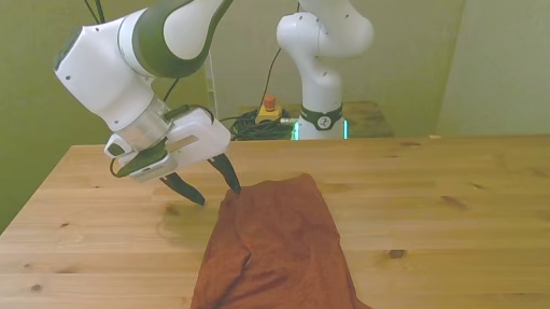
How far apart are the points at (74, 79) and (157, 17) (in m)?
0.142
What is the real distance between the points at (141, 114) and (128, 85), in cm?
4.4
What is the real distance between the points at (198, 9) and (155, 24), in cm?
6.7
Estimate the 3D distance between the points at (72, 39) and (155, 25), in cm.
12.0
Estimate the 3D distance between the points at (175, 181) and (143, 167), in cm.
6.2
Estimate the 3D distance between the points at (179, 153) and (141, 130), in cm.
7.7
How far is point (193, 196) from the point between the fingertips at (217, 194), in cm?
4.6
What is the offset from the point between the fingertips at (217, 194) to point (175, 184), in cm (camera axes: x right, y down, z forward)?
-7.3, -1.8, -2.0
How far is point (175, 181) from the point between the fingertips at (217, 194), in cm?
7.9
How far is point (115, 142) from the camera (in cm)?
66.1
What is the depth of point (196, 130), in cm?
63.5
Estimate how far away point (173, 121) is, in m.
0.649
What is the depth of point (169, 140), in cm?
66.2
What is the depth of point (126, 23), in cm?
59.4
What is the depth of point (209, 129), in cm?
63.8
